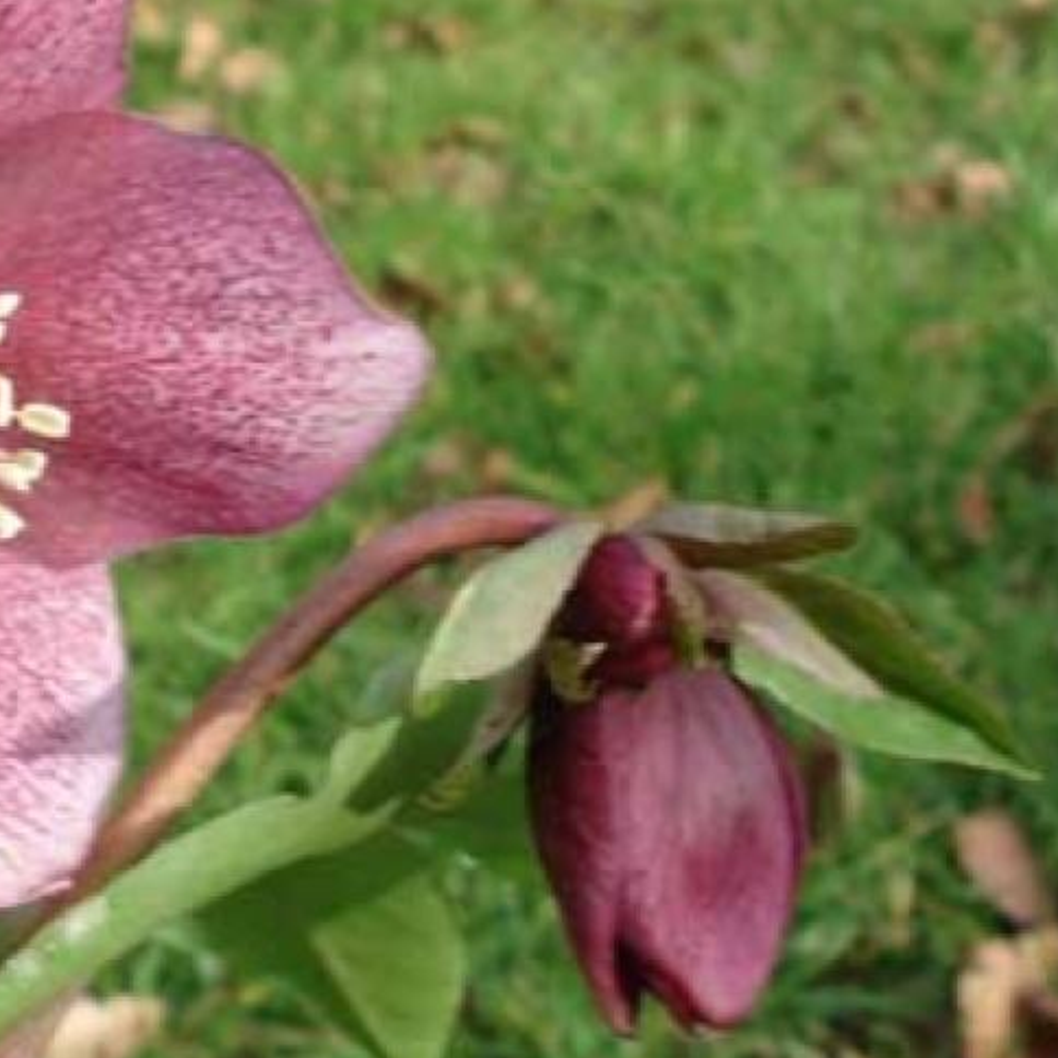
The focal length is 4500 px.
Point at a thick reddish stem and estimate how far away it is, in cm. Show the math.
Pixel: (285, 667)
Endpoints: (42, 908), (532, 497)
Apparent span = sqrt((532 - 42)**2 + (908 - 497)**2) = 640 px
Physical span ~ 4.1 cm
Depth = focal length * physical span / apparent span = 4500 * 4.1 / 640 = 28.8 cm
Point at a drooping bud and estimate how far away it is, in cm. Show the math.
Pixel: (659, 805)
Endpoints: (604, 541), (711, 1026)
Apparent span = sqrt((711 - 604)**2 + (1026 - 541)**2) = 497 px
Physical span ~ 3.1 cm
Depth = focal length * physical span / apparent span = 4500 * 3.1 / 497 = 28.1 cm
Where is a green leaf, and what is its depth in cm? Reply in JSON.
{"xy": [95, 934], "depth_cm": 28.4}
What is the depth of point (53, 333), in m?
0.286
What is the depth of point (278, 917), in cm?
32.3
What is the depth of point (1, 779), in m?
0.278
